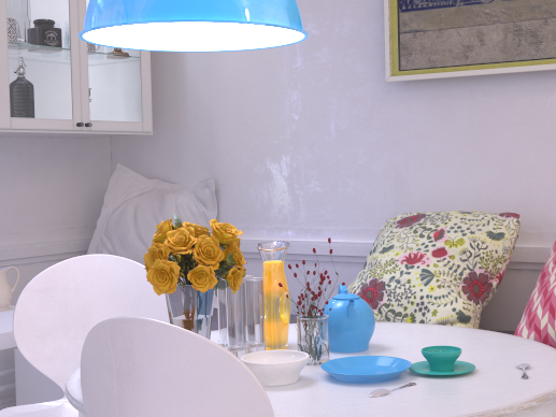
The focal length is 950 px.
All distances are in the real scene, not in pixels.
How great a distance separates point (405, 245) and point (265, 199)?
3.12ft

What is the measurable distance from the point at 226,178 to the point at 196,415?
8.72ft

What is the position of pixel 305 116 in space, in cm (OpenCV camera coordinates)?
(12, -38, 391)

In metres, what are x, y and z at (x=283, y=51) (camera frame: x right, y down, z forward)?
(0.02, -0.65, 3.96)

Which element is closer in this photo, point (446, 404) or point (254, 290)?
point (446, 404)

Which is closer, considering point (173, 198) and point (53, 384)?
point (53, 384)

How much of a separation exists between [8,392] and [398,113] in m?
2.01

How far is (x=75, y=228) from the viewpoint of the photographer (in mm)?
4407

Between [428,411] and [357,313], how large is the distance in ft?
1.89

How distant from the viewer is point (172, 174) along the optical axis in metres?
4.36

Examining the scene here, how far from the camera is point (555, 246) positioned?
306 cm

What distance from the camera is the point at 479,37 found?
3.37m

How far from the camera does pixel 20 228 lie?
417cm

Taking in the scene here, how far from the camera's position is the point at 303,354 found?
6.76 feet

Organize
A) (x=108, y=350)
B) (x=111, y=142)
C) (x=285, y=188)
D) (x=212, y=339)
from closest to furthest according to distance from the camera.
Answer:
(x=108, y=350), (x=212, y=339), (x=285, y=188), (x=111, y=142)

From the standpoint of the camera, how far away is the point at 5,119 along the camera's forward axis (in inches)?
143

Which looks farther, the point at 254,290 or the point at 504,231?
the point at 504,231

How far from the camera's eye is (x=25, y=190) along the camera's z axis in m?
4.19

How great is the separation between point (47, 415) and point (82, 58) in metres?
1.74

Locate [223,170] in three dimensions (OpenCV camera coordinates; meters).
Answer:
(-0.24, -0.17, 4.18)

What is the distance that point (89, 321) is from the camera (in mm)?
2794

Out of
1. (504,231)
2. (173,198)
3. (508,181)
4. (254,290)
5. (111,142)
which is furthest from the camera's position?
(111,142)

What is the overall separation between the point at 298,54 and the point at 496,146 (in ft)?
3.14
